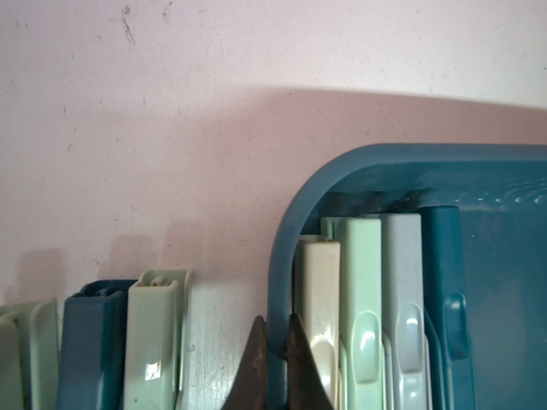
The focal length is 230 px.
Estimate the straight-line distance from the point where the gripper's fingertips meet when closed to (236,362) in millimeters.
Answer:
69

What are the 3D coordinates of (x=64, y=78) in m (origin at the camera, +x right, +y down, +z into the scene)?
(-0.123, -0.070, 0.131)

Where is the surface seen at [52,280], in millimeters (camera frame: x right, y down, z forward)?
(-123, 39, 125)

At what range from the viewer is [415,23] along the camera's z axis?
18.3cm

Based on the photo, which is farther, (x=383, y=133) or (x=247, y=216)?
(x=383, y=133)

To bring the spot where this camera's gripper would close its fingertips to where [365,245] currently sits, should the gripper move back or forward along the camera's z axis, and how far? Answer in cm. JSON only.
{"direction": "forward", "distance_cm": 3.0}

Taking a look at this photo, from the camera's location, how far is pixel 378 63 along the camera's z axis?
6.83 inches

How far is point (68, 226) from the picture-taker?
0.127 metres

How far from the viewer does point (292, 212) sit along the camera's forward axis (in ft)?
0.295

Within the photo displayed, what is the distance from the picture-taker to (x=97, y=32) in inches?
5.35

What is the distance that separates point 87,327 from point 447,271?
195mm

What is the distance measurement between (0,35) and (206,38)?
11.4cm

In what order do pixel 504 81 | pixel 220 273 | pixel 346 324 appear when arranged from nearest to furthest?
pixel 346 324 → pixel 220 273 → pixel 504 81

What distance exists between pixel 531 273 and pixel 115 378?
0.296 m

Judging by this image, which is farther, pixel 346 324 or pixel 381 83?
pixel 381 83

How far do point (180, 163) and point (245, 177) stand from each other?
41mm

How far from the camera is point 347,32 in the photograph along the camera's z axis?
17.0 centimetres

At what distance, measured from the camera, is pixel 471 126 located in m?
0.187

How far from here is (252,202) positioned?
14.9 centimetres

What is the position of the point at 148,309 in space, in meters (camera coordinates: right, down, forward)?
(-0.058, 0.045, 0.105)

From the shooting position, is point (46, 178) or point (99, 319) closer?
point (99, 319)

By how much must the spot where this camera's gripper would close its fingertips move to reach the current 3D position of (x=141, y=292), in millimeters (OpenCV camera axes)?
(-59, -11, 9)

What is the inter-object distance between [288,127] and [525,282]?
22.2 cm

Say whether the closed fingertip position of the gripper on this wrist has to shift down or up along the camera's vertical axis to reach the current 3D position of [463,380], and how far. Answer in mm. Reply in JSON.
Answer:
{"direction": "down", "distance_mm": 49}

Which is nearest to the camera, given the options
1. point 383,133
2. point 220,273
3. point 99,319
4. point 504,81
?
point 99,319

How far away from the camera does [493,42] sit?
0.649 ft

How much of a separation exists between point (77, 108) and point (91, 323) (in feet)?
0.368
